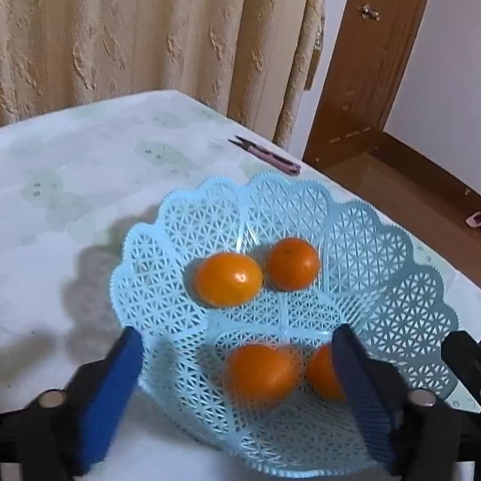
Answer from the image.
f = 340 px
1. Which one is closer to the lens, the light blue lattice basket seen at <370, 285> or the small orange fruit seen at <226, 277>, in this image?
small orange fruit
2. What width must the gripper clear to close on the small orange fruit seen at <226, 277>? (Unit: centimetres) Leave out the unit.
4.4
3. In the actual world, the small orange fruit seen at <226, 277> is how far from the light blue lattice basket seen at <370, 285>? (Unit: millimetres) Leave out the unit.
115
